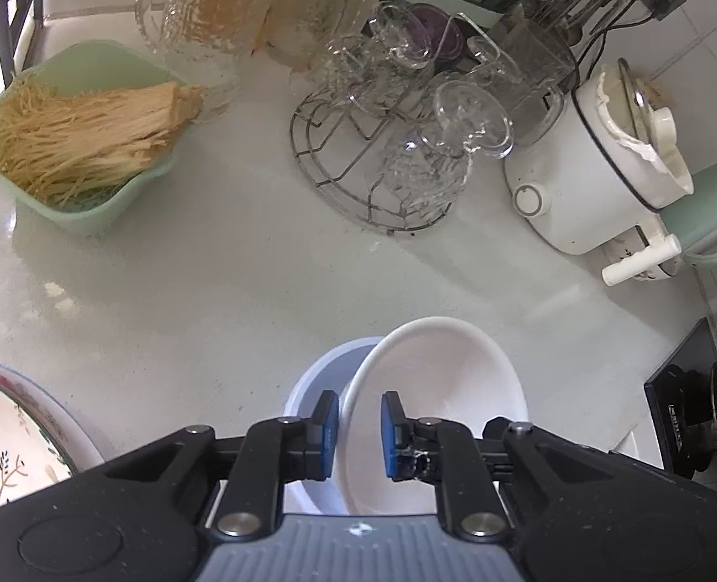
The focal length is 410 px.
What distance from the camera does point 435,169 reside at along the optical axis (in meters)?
0.287

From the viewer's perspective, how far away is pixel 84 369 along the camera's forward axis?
21.0cm

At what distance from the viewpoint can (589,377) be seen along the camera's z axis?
0.409 metres

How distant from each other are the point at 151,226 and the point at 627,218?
0.458 meters

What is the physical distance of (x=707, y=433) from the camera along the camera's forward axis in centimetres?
48.6

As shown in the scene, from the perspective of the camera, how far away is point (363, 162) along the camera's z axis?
370mm

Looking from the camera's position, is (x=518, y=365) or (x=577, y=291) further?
(x=577, y=291)

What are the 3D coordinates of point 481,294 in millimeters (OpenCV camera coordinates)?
(115, 3, 377)

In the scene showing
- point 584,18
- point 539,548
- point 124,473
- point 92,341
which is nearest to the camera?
point 539,548

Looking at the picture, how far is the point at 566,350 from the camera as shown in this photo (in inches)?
15.93

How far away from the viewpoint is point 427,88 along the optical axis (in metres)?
0.276

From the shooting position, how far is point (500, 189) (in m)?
0.459

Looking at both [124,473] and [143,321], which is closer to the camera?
[124,473]

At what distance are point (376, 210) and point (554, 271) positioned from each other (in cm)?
23.6

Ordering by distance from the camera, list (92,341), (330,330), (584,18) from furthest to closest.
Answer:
(584,18)
(330,330)
(92,341)

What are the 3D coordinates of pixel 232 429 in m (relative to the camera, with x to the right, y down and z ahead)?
(-0.078, 0.085, 0.238)

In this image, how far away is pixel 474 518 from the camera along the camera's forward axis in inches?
2.37

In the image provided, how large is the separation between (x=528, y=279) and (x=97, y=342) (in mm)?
399

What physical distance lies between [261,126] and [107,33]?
217 millimetres

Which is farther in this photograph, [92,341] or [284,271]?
[284,271]

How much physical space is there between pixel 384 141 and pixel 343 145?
0.164 feet

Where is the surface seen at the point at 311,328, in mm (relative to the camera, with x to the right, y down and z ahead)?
(-33, 26, 289)

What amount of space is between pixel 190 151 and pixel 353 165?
0.144 metres
